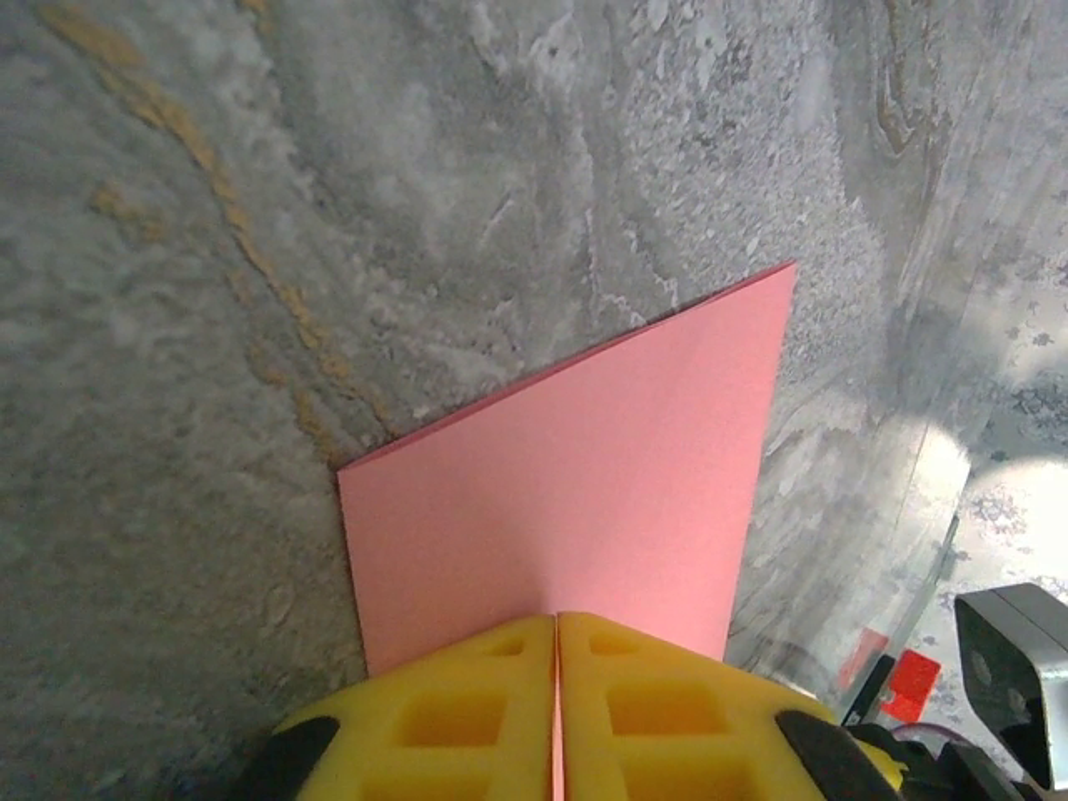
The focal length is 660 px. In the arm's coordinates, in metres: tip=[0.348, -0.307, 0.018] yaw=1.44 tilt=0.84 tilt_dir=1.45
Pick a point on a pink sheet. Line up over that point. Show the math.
Pink sheet: at (591, 488)
Going straight down, the gripper lands at: (535, 636)
Error right in the image: about 0.012 m
Error up in the image: about 0.020 m
Image right, in the arm's axes = (cos(yaw), sin(yaw)) = (cos(1.44), sin(1.44)) = (0.130, 0.991)
Image up, in the arm's axes = (-sin(yaw), cos(yaw)) = (-0.991, 0.130)
Move = error right * image right + error up * image up = 0.012 * (0.130, 0.991) + 0.020 * (-0.991, 0.130) = (-0.018, 0.014) m
Target = tip + move = (0.348, -0.307) + (-0.018, 0.014) = (0.330, -0.293) m
Distance to move = sqrt((-0.018)^2 + 0.014^2) = 0.023 m
Lined up before moving (within 0.02 m)? 0.023 >= 0.02, so no
